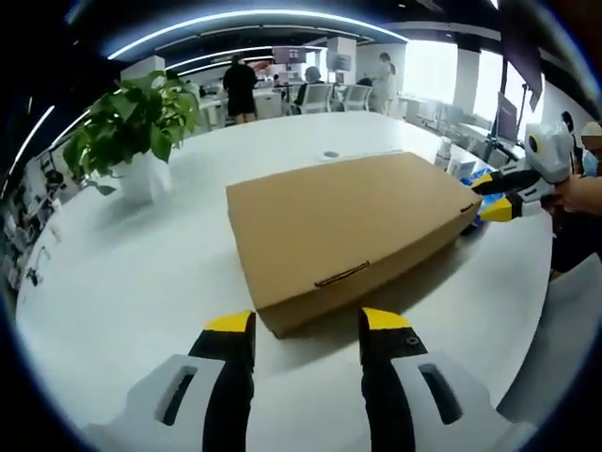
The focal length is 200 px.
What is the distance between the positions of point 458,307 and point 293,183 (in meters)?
0.248

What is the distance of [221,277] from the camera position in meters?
0.226

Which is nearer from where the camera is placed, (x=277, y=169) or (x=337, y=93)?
(x=277, y=169)

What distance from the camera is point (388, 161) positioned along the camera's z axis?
0.823 ft

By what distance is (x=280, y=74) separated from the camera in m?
2.596

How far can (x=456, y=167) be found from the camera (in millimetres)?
378

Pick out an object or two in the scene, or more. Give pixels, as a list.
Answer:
- round white table (132,282)
- potted plant (132,132)

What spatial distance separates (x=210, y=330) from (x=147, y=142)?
1.330 feet

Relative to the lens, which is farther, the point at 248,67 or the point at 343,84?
the point at 343,84

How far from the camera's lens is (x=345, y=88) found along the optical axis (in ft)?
8.314

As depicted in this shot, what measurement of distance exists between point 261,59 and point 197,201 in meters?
6.596

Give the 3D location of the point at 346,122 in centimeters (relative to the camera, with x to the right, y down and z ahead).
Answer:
(17.1, -45.3, 79.8)

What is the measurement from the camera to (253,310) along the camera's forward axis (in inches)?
7.67

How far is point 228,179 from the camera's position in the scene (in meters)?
0.415

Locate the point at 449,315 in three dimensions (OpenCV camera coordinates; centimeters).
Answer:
(16.6, 10.8, 17.3)

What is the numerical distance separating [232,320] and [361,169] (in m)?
0.203

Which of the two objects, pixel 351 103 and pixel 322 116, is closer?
pixel 322 116

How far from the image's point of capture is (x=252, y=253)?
13.5cm
